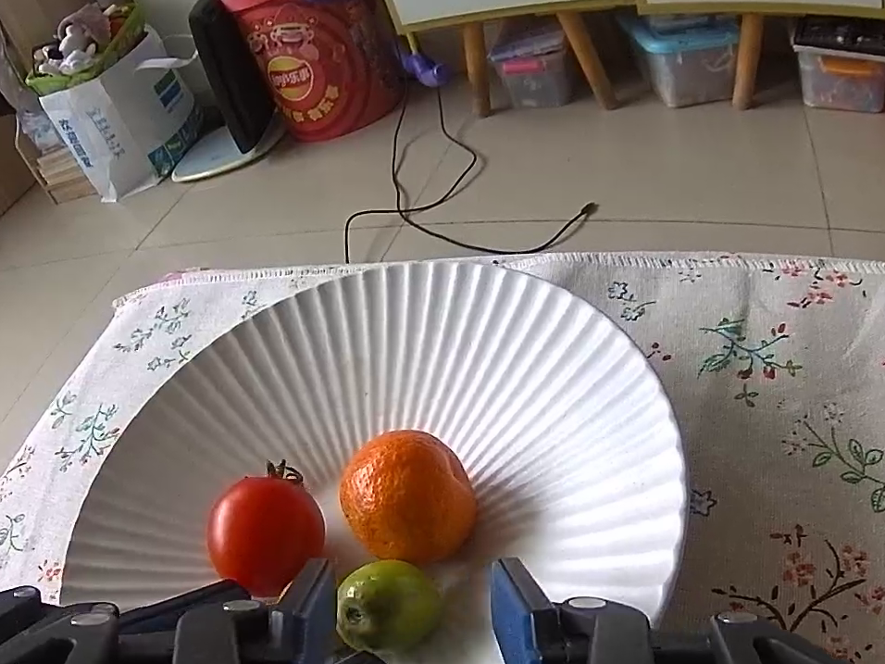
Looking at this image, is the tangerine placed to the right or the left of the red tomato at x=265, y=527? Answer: right
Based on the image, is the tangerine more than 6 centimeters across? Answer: no
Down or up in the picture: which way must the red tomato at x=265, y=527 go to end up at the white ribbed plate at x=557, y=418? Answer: up
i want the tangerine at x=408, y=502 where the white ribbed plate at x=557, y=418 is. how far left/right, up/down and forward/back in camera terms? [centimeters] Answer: right by 4.7 centimeters, up by 2.4 centimeters, forward by 1.7 centimeters
